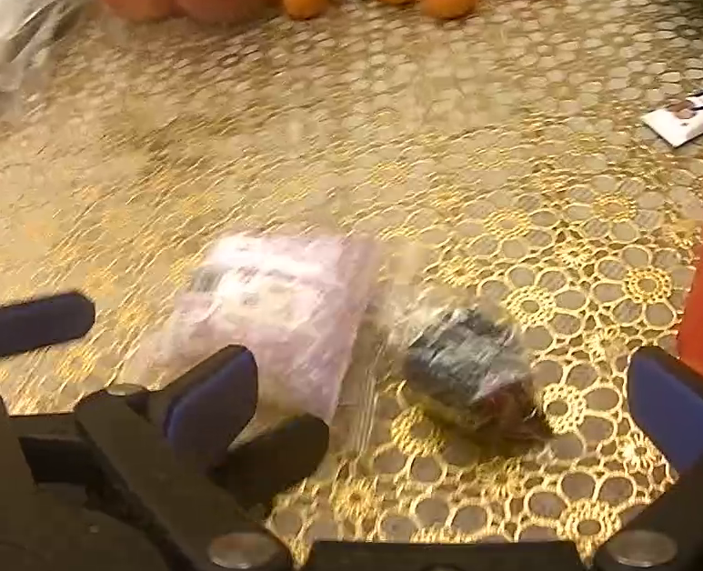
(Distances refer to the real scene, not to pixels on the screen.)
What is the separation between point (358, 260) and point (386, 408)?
0.182 ft

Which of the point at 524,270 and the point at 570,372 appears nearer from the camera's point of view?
the point at 570,372

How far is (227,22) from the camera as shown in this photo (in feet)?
1.506

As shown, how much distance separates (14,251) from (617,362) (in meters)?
0.313

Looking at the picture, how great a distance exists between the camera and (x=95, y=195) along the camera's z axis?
367 millimetres

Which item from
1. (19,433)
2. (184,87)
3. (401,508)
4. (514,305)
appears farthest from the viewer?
(184,87)

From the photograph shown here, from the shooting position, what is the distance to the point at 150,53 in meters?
0.467

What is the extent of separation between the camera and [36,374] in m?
0.290

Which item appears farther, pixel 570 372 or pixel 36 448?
pixel 570 372

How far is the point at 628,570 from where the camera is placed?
0.054m

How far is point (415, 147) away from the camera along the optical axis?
13.44 inches

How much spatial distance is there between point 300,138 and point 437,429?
7.48 inches

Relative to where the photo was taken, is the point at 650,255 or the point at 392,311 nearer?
the point at 392,311

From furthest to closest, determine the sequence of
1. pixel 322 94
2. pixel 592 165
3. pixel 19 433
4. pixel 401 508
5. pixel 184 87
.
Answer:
pixel 184 87 → pixel 322 94 → pixel 592 165 → pixel 401 508 → pixel 19 433

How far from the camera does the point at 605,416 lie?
22.7 centimetres

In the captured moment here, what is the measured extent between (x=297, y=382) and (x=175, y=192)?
0.169 m

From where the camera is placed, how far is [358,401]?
23.1 cm

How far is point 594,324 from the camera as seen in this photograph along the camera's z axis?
0.253 metres

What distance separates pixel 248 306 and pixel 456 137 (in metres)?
0.162

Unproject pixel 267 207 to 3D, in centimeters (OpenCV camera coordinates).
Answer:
(-4.2, -3.8, 33.3)

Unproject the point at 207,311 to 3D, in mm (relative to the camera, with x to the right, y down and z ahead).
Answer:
(-51, 10, 238)

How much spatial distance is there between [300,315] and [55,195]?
22.4 centimetres

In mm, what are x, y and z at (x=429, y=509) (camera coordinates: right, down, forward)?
(24, 76, 220)
